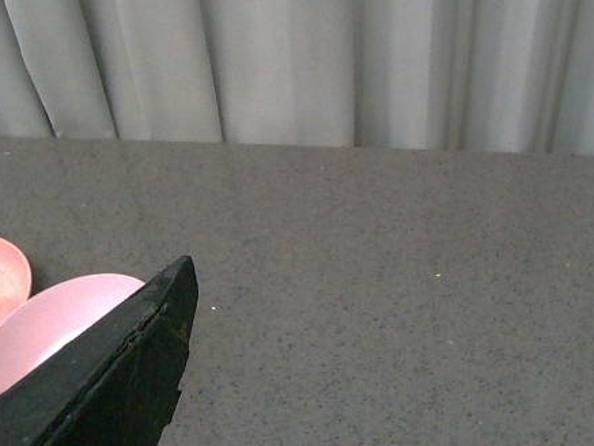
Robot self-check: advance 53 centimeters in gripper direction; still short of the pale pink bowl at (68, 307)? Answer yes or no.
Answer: no
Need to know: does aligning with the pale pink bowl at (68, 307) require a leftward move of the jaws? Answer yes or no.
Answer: yes
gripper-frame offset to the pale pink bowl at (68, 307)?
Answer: left: 24.7 centimeters, down: 25.9 centimeters, forward: 23.3 centimeters
